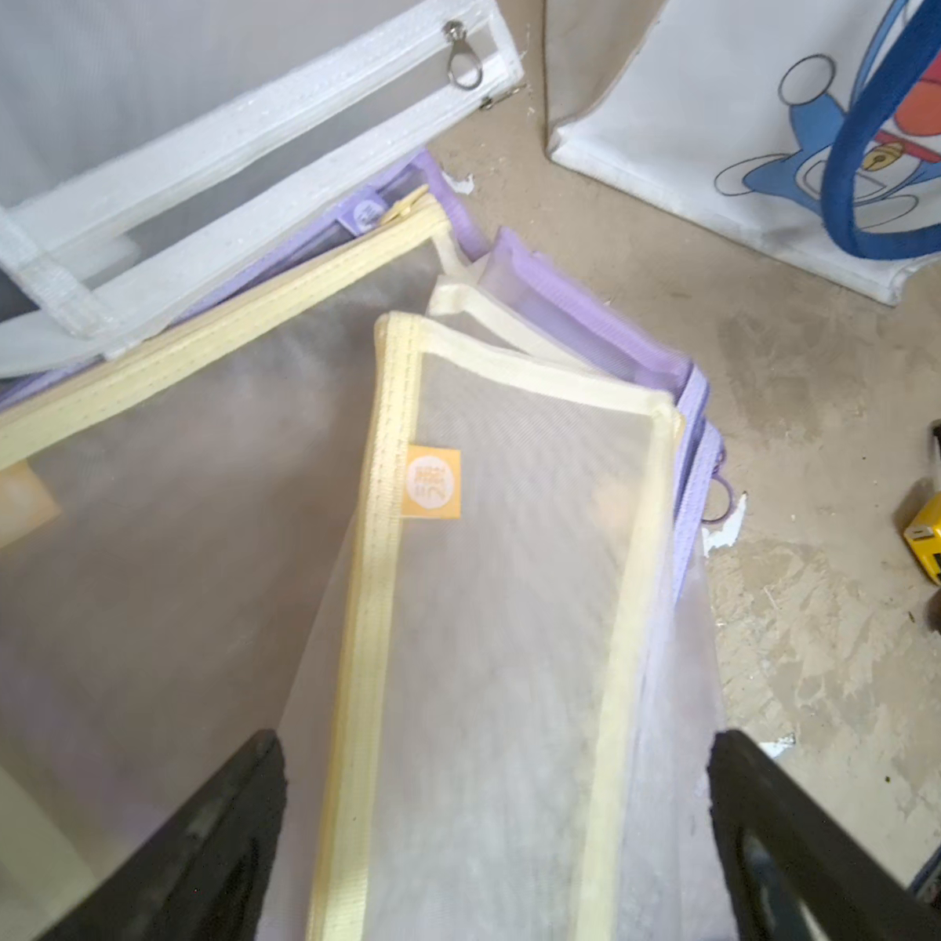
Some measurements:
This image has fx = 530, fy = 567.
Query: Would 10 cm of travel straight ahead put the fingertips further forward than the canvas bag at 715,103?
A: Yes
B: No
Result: B
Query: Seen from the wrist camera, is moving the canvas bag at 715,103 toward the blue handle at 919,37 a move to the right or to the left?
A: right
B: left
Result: A
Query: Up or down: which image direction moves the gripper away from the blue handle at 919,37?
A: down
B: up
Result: A
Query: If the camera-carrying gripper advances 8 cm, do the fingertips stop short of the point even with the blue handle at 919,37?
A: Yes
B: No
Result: A
